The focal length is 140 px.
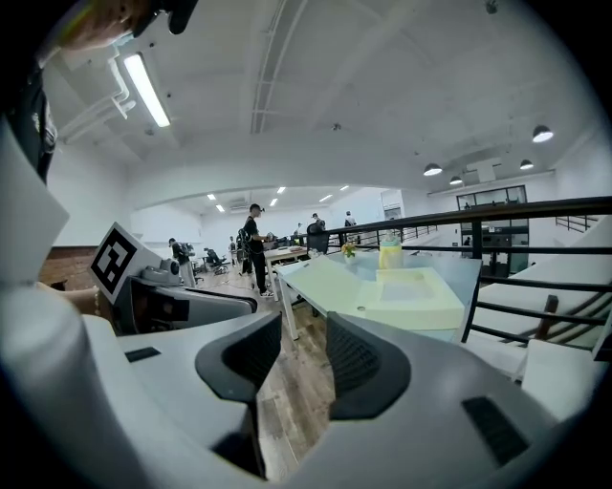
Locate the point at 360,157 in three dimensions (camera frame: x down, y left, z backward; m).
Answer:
(-2.261, -1.434, -3.401)

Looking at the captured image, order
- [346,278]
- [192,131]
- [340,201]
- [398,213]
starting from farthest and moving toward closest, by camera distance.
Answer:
[340,201]
[398,213]
[192,131]
[346,278]

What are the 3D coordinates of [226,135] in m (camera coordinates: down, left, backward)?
(-2.262, 1.703, -2.411)

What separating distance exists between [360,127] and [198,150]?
3.679 metres

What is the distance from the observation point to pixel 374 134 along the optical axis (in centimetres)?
300.7

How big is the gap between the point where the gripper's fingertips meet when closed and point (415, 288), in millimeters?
531

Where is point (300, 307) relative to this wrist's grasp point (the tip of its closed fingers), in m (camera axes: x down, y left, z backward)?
(0.882, 0.073, -1.830)

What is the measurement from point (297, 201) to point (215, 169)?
12.074 feet

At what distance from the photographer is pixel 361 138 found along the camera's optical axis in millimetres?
3250

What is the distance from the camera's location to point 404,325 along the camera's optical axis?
279 millimetres

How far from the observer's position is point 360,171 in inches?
137.35

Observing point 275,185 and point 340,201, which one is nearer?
point 275,185

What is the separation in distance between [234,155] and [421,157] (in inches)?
204.57

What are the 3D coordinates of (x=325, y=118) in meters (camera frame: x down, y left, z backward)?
(-2.704, -0.423, -2.592)

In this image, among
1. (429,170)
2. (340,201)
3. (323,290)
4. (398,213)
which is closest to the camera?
(323,290)

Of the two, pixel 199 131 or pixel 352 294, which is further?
pixel 199 131

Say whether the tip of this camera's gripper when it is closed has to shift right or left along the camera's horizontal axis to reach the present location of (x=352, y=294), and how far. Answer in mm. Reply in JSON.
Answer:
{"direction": "right", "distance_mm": 176}

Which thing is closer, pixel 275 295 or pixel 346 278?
pixel 346 278

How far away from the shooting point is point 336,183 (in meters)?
3.357

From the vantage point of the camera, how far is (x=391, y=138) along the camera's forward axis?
9.879ft

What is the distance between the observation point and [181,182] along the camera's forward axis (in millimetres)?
2251

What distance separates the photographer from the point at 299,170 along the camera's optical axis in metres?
3.017

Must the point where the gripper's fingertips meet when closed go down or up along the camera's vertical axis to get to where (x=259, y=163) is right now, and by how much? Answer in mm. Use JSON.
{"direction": "up", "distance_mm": 1685}

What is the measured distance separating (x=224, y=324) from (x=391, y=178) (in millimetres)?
5045

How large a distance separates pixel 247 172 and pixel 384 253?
2.978 m

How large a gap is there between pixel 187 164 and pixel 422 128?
5358 millimetres

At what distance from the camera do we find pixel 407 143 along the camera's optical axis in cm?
305.7
